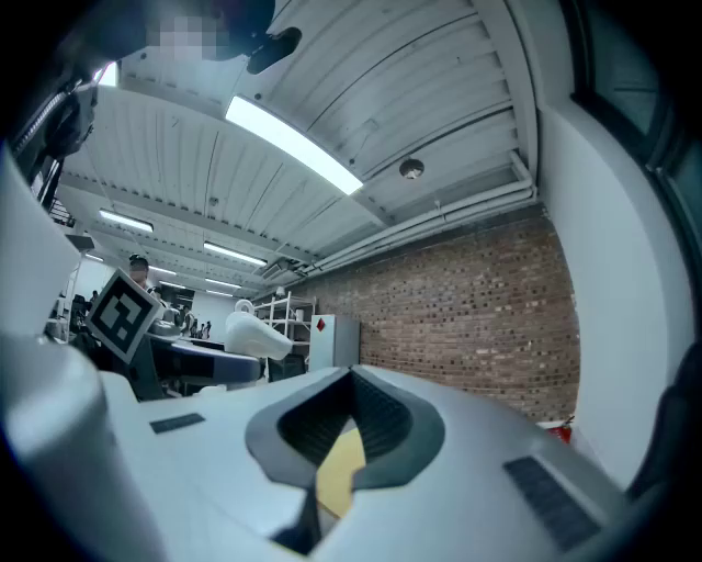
Is the separation between the surface at (236,178) and the camera under 3 ft? Return a boolean. Answer: False
Is the separation between the surface at (202,269) and the camera under 20 ft? Return a boolean. Answer: True
Is the separation between the surface at (477,197) and the camera under 2 ft? Return a boolean. Answer: False
Is the separation between the surface at (259,142) and the camera under 8 ft? Return a boolean. Answer: True
Is the separation between the surface at (395,338) and the camera under 5 ft? Return a boolean. Answer: False
